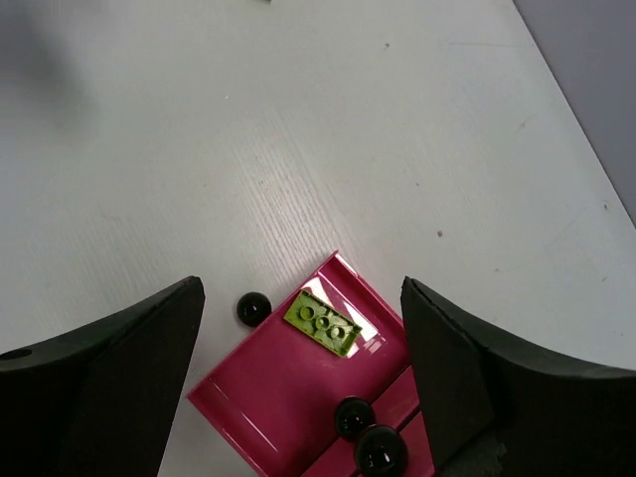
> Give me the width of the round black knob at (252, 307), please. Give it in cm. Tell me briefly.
2.9 cm, roughly.
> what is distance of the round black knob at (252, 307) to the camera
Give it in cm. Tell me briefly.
Close to 33.2 cm.
